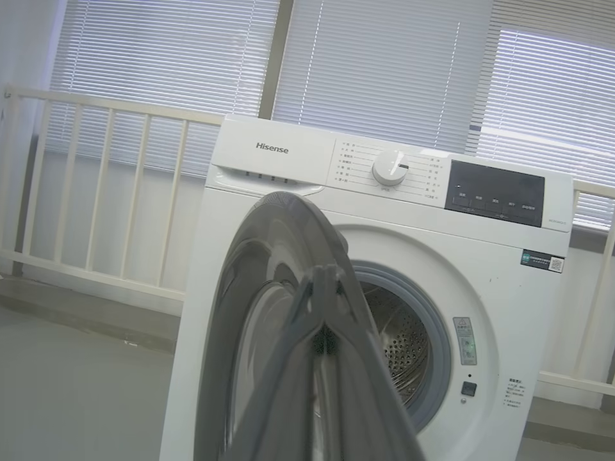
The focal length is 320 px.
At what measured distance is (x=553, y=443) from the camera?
1137 millimetres

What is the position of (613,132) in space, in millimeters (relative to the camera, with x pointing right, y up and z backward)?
(1194, 384, -1127)

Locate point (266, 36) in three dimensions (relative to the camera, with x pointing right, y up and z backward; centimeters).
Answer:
(-17.2, 81.4, -129.5)

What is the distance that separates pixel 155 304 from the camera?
141.8 centimetres

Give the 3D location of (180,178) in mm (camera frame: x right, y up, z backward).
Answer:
(-512, 210, -1284)

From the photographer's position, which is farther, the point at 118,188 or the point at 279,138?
the point at 118,188

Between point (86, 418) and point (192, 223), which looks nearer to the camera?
point (86, 418)

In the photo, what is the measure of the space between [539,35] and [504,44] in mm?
140

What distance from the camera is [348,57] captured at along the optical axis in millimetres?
1272

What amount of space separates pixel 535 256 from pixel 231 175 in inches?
19.81

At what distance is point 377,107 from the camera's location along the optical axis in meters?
1.269

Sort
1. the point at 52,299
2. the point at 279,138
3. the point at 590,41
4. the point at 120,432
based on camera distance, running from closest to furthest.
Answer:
the point at 279,138
the point at 120,432
the point at 590,41
the point at 52,299

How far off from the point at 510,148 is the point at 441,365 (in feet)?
3.472

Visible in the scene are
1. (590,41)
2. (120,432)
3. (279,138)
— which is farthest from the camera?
(590,41)

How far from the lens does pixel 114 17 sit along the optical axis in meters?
1.380

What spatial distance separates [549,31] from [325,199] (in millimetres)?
1346

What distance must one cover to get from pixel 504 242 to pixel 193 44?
1431 millimetres

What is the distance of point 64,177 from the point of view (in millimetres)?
1356

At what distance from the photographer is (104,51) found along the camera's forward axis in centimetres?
139.3

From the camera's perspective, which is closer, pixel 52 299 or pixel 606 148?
pixel 606 148

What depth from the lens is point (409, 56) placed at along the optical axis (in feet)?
4.087

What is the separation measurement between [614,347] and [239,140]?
162.0 centimetres

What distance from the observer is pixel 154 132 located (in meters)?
1.290
